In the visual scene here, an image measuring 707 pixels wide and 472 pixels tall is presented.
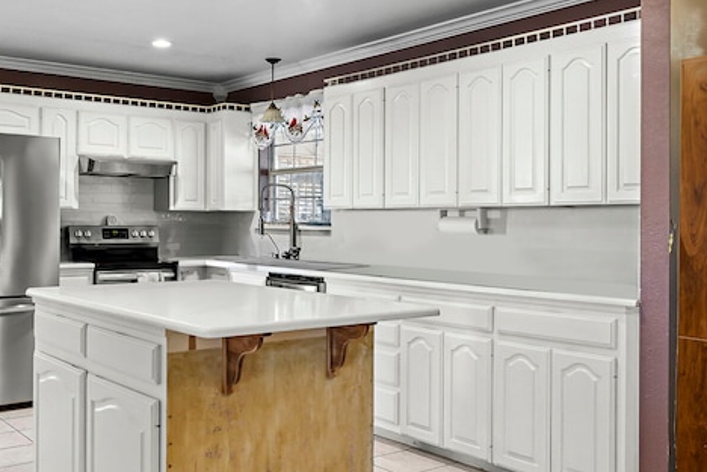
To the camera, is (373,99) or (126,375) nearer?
(126,375)

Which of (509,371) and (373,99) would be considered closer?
(509,371)

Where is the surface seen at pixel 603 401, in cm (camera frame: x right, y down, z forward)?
(105, 69, 333)

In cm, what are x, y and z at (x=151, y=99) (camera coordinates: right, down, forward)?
(-175, -118, 659)

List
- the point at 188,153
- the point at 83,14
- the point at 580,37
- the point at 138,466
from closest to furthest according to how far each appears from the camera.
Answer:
the point at 138,466 < the point at 580,37 < the point at 83,14 < the point at 188,153

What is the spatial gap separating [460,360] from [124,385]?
1.83 metres

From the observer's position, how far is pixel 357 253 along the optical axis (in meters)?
5.48

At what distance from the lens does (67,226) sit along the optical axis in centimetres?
605

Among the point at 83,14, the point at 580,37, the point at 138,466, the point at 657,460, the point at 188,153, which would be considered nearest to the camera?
the point at 138,466

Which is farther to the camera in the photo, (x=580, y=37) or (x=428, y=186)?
(x=428, y=186)

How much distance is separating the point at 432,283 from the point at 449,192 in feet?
2.42

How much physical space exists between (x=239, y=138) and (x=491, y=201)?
2.81 m

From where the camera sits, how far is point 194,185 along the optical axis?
640cm

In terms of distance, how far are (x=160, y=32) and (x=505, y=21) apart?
220cm

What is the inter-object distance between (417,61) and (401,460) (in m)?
2.43

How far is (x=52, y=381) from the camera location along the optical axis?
10.4 ft

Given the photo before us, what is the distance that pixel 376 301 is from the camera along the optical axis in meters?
2.97

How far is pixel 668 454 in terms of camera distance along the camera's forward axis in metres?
3.13

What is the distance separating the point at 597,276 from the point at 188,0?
8.80 ft

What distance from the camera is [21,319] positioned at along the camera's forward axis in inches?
200

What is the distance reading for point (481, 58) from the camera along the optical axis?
4330 mm

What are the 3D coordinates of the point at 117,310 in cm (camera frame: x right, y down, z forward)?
(-80, 25, 257)

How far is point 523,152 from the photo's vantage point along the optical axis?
4130mm
